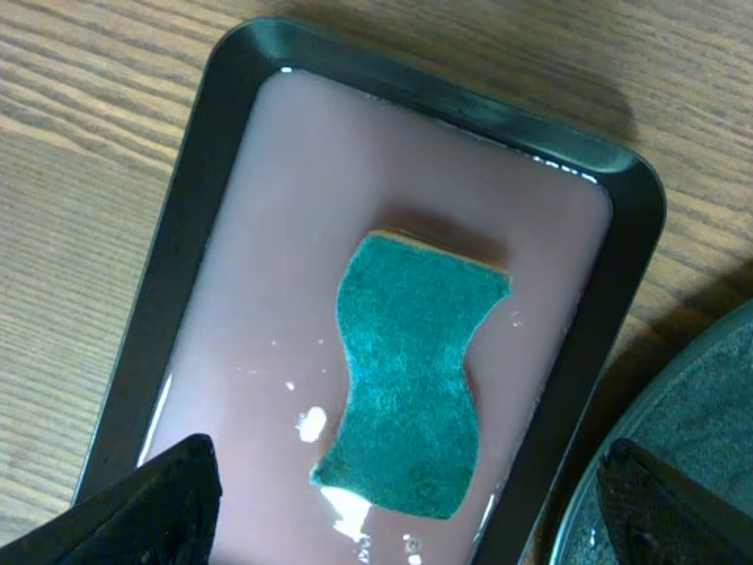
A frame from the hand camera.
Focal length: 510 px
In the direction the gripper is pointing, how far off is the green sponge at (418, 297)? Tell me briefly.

11.7cm more.

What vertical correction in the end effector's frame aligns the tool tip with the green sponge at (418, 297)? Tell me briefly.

You'd move 2.6cm down.

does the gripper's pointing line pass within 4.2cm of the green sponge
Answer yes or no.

yes

